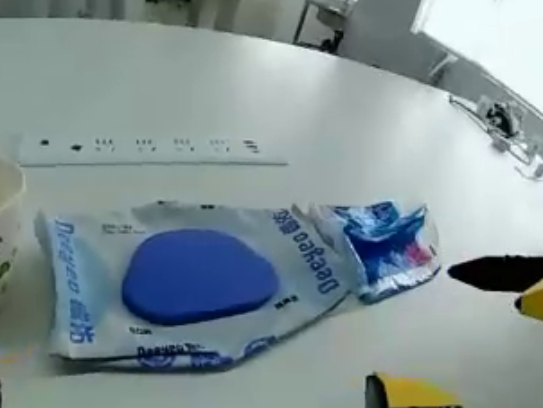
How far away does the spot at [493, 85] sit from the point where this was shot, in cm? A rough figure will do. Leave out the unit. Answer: 197
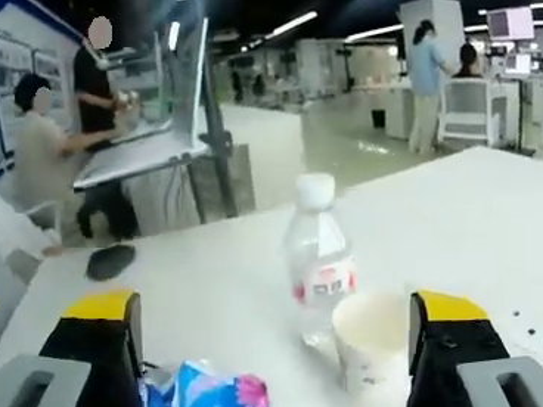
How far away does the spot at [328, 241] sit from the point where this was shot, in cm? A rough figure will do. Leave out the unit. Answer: 25
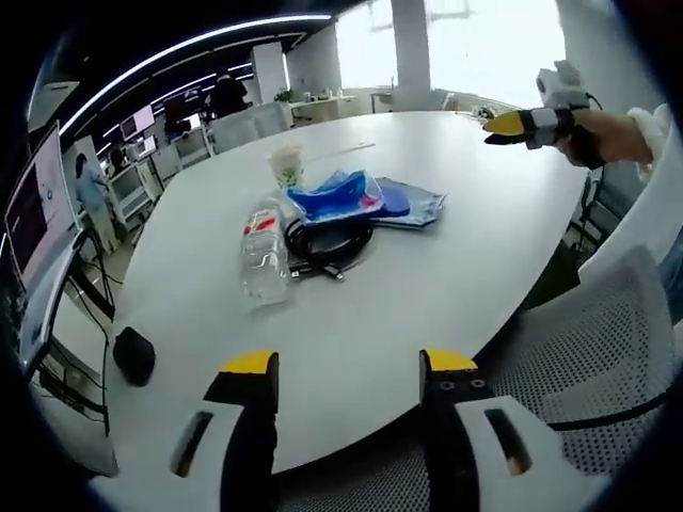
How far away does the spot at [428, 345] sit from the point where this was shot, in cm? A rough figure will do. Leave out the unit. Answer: 19
